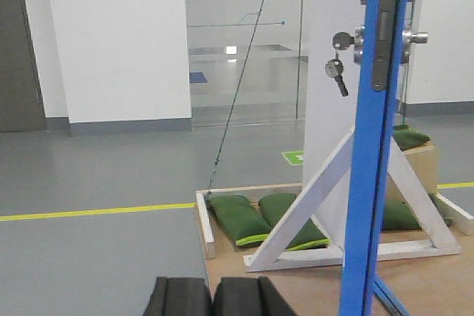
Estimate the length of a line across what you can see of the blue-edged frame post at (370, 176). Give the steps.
True span ~ 5.3 cm
Edge pixels: (351, 174), (385, 178)
Apparent span = sqrt((385 - 351)**2 + (178 - 174)**2) = 34 px
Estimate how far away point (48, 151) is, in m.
3.32
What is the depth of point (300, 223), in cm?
169.8
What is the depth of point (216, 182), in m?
2.69
